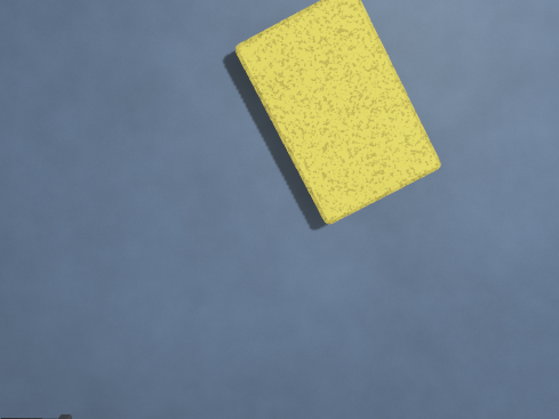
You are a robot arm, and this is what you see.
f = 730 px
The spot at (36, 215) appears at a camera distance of 40.8 cm.
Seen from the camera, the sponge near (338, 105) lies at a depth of 37.0 cm.
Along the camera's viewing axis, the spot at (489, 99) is 39.7 cm out.
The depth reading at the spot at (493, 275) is 41.3 cm.
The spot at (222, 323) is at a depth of 41.8 cm.
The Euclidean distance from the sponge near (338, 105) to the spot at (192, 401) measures 19.1 cm.
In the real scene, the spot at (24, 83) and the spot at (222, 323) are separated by 17.1 cm, point to point.
